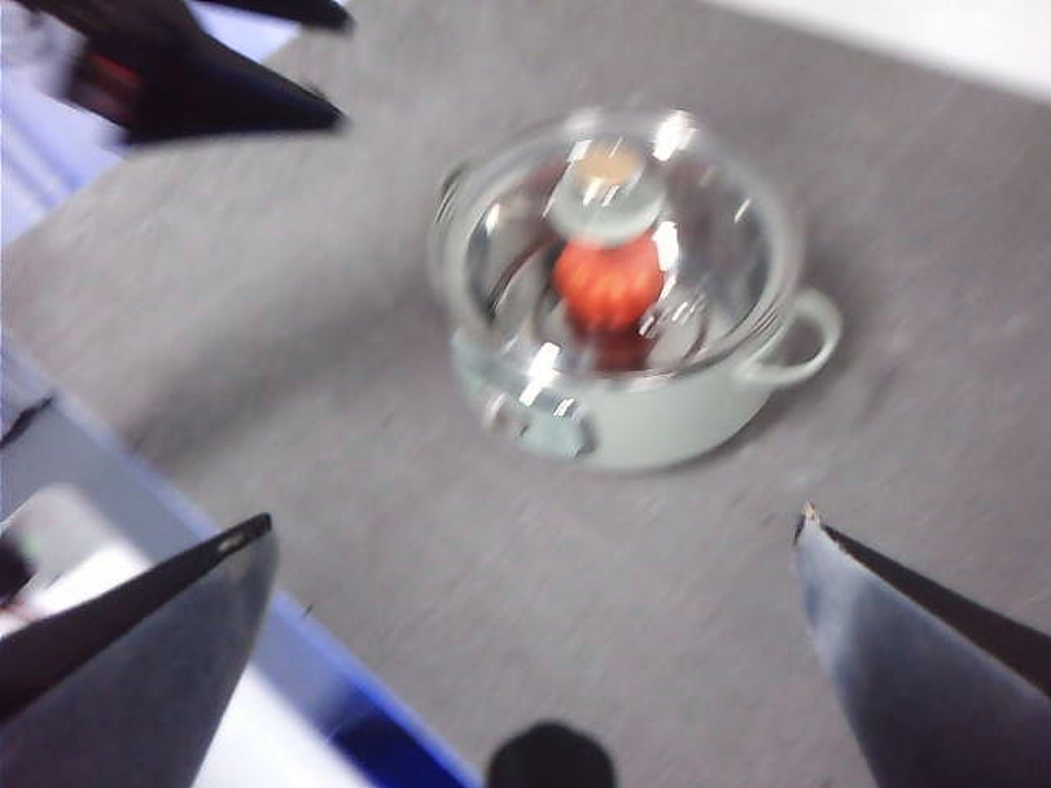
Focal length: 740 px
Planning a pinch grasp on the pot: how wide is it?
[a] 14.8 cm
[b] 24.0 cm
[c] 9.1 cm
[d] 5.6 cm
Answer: b
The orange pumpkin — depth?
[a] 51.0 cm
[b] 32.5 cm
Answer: a
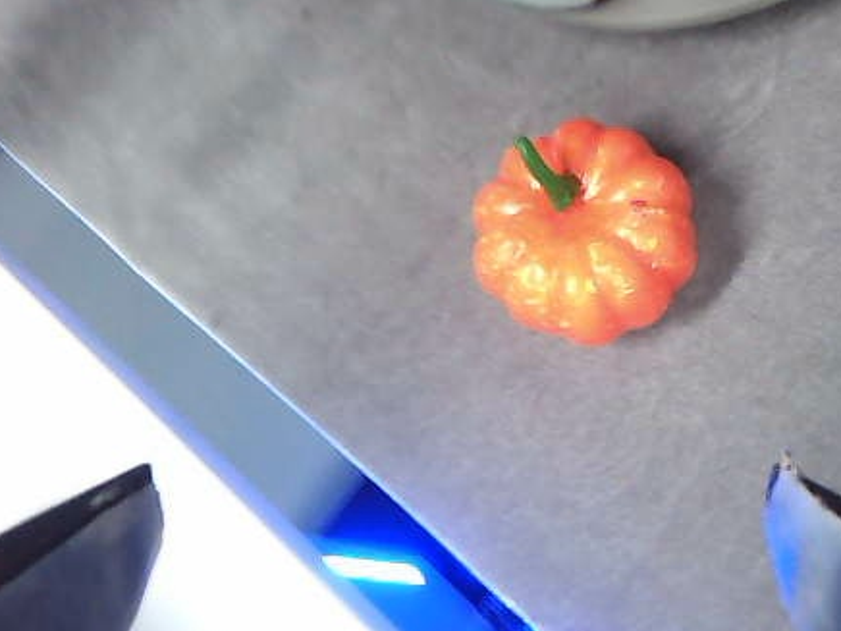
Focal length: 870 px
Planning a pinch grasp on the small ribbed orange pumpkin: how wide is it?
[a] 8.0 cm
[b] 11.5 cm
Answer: a
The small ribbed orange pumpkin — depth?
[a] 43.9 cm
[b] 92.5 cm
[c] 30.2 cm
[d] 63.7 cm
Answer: c
